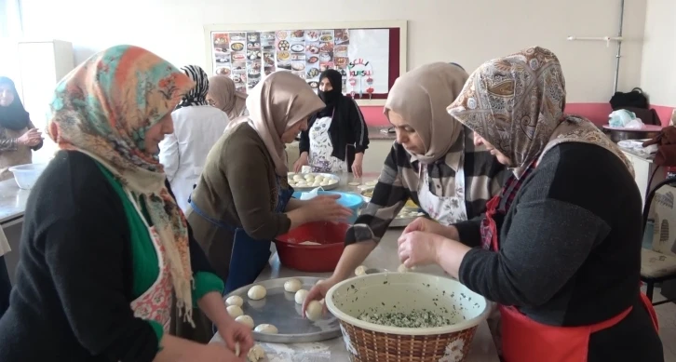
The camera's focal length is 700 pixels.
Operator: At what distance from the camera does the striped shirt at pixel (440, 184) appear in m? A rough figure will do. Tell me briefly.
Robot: Looks like 2.9 m.
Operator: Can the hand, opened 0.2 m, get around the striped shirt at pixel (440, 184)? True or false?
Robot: False.
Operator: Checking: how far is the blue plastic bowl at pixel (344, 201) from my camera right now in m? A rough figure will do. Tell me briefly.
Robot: The blue plastic bowl at pixel (344, 201) sits about 3.7 m away.
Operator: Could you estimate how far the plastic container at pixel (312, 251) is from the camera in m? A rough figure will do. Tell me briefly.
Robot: Its depth is about 2.9 m.
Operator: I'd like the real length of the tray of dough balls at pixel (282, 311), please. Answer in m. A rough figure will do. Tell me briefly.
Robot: It comes to about 0.4 m.
